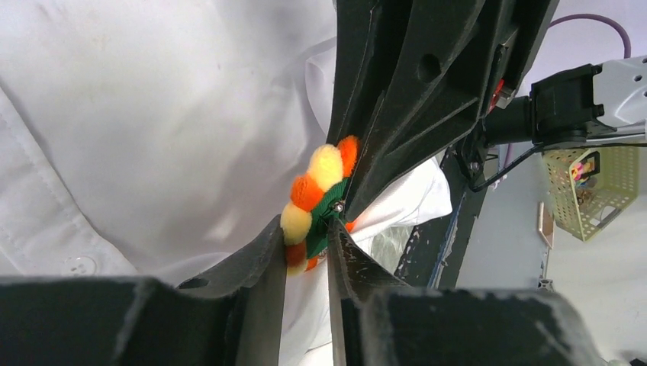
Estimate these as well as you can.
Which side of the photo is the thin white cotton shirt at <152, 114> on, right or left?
left

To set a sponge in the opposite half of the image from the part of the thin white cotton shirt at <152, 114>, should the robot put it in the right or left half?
right

